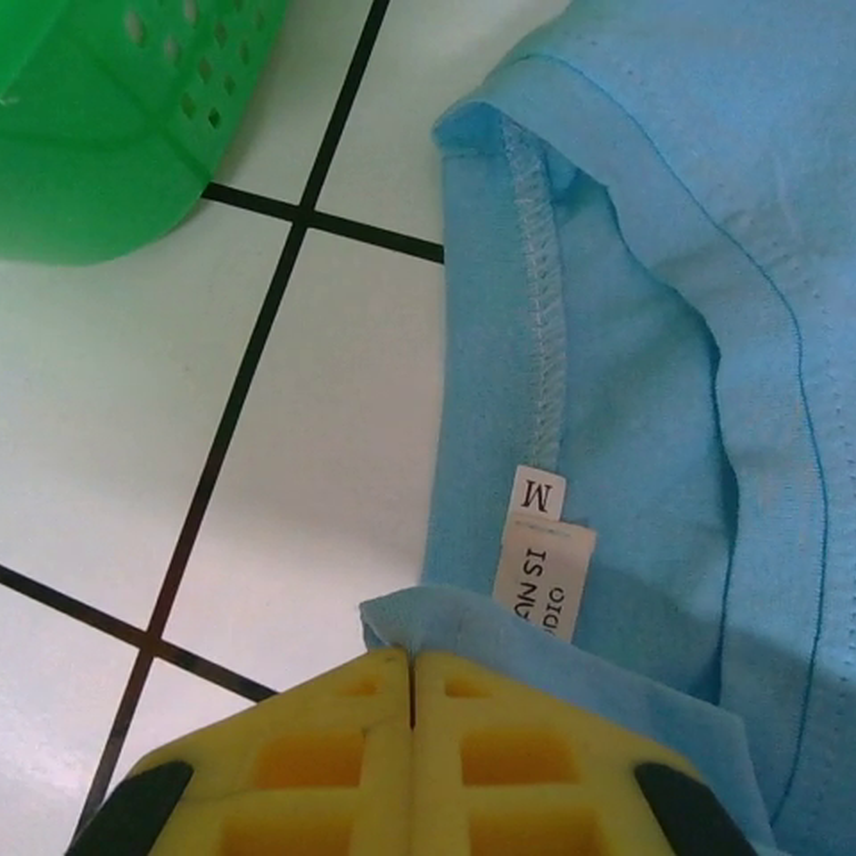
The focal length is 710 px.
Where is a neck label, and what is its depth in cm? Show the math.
Location: (543, 567)
Edge pixels: (501, 543), (589, 562)
Span in pixels = √((589 - 501)² + (562 - 543)²) = 90 px
Real span ≈ 1.7 cm
Distance from the camera = focal length · real span / span in pixels = 710 · 1.7 / 90 = 13.4 cm
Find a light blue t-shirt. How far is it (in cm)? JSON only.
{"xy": [828, 268], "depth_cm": 13.2}
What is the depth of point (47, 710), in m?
0.157
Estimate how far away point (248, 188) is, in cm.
15.9
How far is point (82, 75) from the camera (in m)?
0.101
